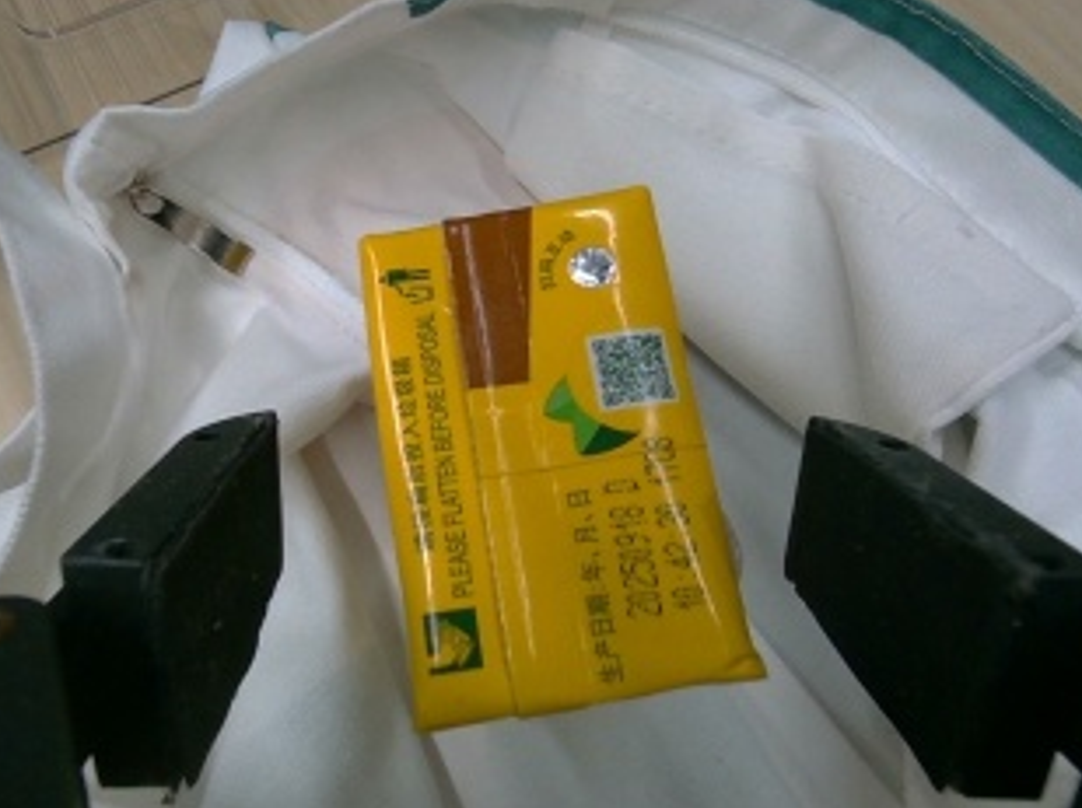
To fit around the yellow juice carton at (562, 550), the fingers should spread 0.038 meters.
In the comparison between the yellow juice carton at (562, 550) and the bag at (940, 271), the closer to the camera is the yellow juice carton.
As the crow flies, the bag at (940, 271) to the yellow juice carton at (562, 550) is 0.120 meters.
